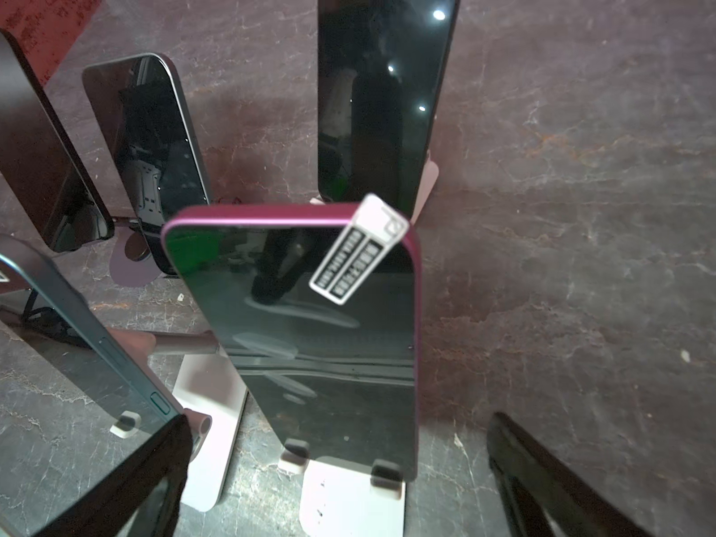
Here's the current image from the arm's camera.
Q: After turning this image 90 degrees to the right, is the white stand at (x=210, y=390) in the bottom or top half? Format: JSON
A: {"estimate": "top"}
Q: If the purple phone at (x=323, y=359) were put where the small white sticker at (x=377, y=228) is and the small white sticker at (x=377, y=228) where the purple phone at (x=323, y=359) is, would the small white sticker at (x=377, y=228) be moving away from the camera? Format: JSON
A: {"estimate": "yes"}
